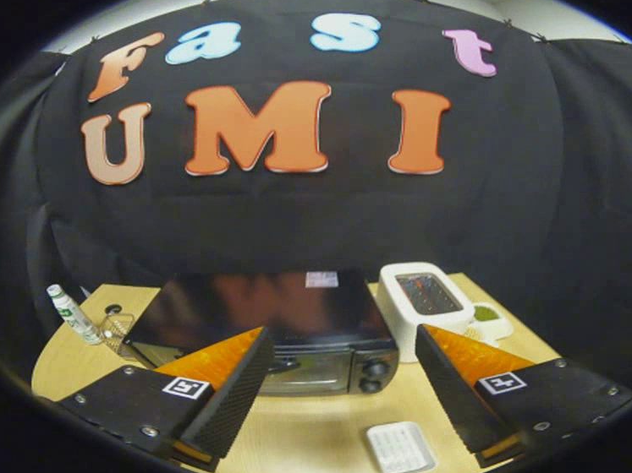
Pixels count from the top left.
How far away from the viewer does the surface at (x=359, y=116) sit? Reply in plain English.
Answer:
Relative to the camera, the surface at (x=359, y=116) sits at a depth of 64.4 centimeters.
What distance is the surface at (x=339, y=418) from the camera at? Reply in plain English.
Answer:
Relative to the camera, the surface at (x=339, y=418) sits at a depth of 35.2 centimeters.
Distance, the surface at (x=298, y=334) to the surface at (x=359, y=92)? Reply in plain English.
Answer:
The actual distance between the surface at (x=298, y=334) and the surface at (x=359, y=92) is close to 65.0 centimeters.
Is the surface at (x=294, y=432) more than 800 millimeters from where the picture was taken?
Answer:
No.
